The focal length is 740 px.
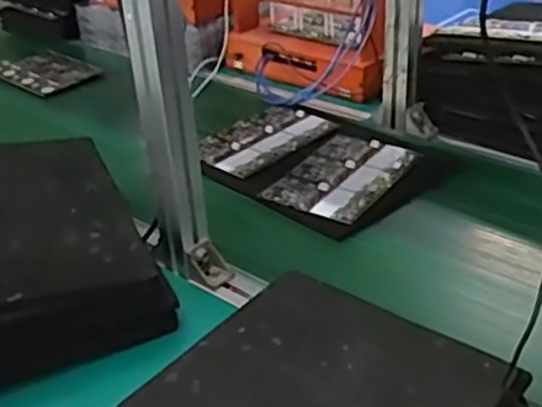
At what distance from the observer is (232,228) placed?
2.893 ft

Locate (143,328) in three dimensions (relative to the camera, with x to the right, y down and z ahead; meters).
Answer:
(-0.130, 0.127, 0.744)

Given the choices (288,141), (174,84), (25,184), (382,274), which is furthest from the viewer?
(288,141)

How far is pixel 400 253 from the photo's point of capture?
92.1cm

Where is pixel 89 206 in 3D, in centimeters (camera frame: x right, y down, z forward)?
(-21.1, 0.4, 85.3)

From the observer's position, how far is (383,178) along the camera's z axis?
101.1 cm

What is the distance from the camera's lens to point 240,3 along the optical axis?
4.614ft

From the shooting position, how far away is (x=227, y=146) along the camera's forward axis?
110.6cm

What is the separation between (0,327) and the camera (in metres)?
0.661

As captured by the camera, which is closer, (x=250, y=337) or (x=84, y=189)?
(x=250, y=337)

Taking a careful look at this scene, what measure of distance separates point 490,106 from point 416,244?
319mm

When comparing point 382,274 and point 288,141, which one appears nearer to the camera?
point 382,274

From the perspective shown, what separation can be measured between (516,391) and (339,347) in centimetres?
15.2

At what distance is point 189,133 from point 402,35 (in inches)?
16.90

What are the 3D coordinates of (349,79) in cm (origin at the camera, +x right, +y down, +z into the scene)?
(13.1, -20.7, 124.1)

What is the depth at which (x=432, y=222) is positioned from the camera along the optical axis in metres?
0.919

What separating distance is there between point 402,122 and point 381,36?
133mm

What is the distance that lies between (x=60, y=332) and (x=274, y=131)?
55.8 centimetres

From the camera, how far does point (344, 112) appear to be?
3.827ft

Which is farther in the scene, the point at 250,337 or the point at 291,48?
the point at 291,48

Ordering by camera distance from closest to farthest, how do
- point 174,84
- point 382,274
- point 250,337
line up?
point 250,337 → point 174,84 → point 382,274

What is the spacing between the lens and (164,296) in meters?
0.740

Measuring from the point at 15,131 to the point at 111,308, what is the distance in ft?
2.133
